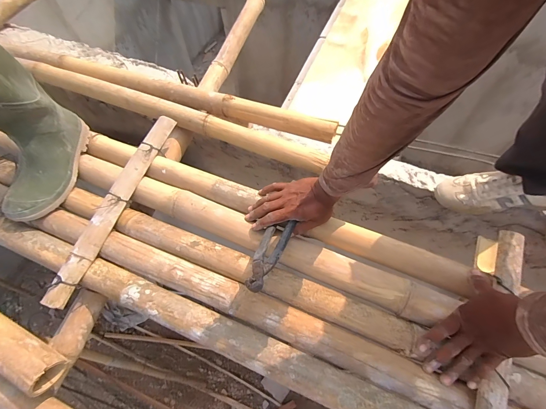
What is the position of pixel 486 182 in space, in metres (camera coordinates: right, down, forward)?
(0.519, -0.053, 0.670)

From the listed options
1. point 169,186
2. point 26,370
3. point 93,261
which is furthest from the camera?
point 169,186

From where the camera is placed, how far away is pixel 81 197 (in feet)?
1.990

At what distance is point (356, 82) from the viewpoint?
1791 millimetres

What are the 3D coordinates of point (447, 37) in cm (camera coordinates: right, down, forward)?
(14.4, -13.8, 22.7)

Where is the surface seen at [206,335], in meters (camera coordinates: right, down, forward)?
(-0.113, 0.224, 0.470)

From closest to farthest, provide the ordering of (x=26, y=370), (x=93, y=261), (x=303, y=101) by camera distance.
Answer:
(x=26, y=370), (x=93, y=261), (x=303, y=101)

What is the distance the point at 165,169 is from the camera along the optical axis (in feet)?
2.041

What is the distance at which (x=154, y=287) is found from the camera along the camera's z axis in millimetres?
518

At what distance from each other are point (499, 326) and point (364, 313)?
0.598 ft

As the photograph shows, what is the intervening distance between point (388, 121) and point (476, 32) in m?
0.116

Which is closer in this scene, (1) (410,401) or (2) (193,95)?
(1) (410,401)

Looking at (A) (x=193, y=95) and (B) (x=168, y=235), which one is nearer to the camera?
(B) (x=168, y=235)

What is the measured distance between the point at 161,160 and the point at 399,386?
638mm

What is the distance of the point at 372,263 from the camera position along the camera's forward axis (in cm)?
53.4

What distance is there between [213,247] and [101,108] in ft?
2.637

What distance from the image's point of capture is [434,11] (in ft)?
0.734

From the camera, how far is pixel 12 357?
16.40 inches

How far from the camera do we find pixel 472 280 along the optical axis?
464 millimetres

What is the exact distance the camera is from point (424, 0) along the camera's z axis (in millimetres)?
227

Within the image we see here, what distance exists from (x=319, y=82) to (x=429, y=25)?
1.749 m

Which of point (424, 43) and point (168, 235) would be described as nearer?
point (424, 43)

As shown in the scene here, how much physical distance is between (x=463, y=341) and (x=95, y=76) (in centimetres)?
104.2
